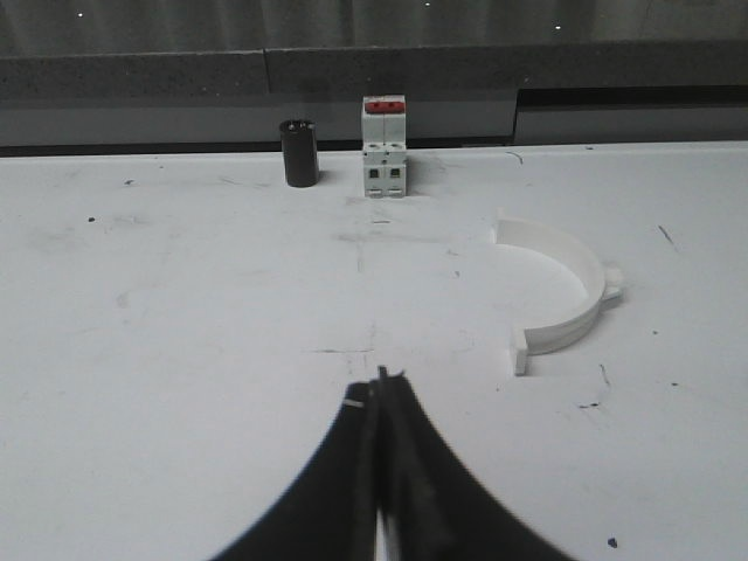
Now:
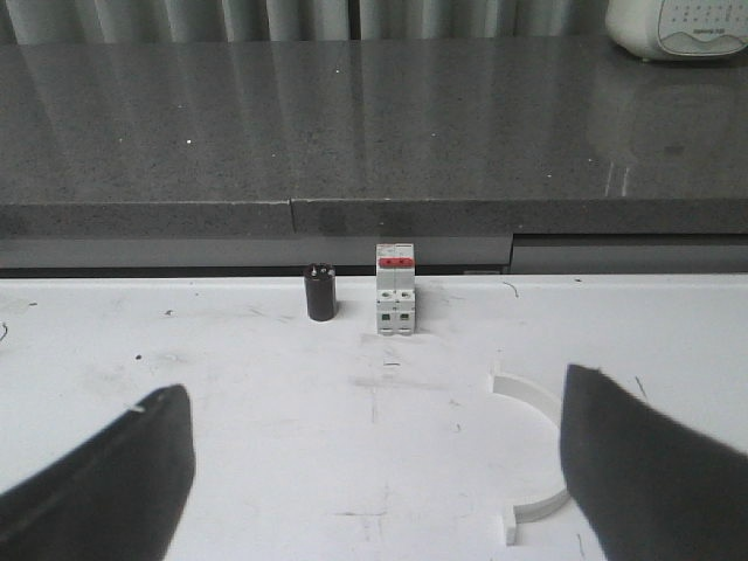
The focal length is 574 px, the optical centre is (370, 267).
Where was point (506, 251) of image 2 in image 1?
[510, 119]
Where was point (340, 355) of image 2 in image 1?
[322, 215]
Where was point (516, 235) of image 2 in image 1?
[521, 93]
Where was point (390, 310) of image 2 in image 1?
[379, 164]
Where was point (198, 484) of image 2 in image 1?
[153, 328]
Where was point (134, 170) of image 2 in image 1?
[91, 33]
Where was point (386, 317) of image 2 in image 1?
[374, 173]
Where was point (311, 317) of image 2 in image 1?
[290, 184]
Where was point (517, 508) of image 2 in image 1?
[528, 333]
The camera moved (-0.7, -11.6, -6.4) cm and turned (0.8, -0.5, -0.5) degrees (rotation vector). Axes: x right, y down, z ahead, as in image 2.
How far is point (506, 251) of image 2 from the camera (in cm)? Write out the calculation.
Match in image 1: (510, 119)
Lens distortion: small
Without the rotation = (510, 119) rotated by (-0.8, 0.5, 0.5) degrees = (516, 128)
Disparity in y = 128 - 251 = -123 px
Pixels from centre = 128 - 267 = -139 px
Depth = (focal length × move down - pixels from centre × move ahead) / disparity = (574 × (-11.6) - (-139) × (-6.4)) / (-123) = (-6658.4 - 889.6) / (-123) = -7548 / (-123) = 61.4 cm
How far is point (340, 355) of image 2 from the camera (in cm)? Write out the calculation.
Match in image 1: (322, 215)
Lens distortion: small
Without the rotation = (322, 215) rotated by (-0.8, 0.5, 0.5) degrees = (328, 223)
Disparity in y = 223 - 355 = -132 px
Pixels from centre = 223 - 267 = -44 px
Depth = (focal length × move down - pixels from centre × move ahead) / disparity = (574 × (-11.6) - (-44) × (-6.4)) / (-132) = (-6658.4 - 281.6) / (-132) = -6940 / (-132) = 52.6 cm
